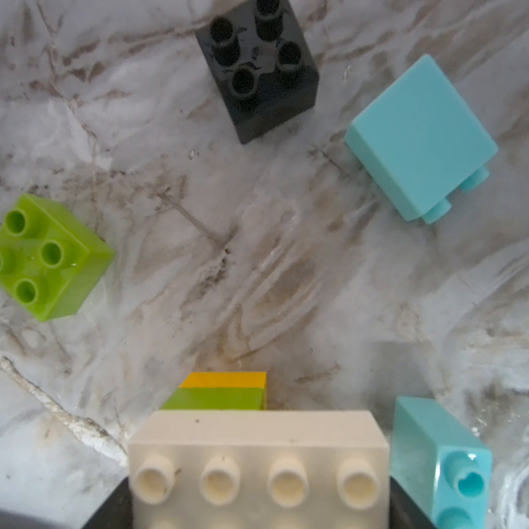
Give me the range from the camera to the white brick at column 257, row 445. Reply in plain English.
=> About 3.2 in.
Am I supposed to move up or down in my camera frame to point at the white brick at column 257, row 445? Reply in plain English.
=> Needs to go up.
